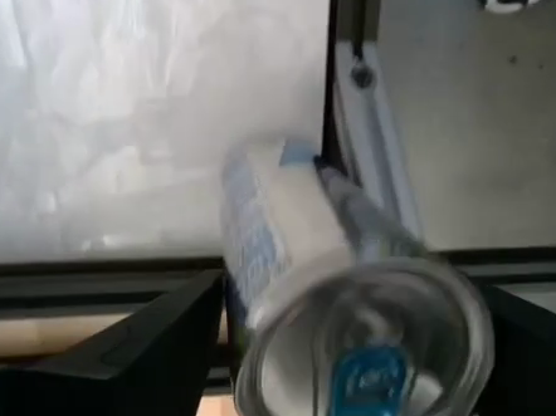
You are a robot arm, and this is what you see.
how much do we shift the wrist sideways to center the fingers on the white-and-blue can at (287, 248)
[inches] left by 0.4
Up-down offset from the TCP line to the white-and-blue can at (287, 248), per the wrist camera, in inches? up by 0.8
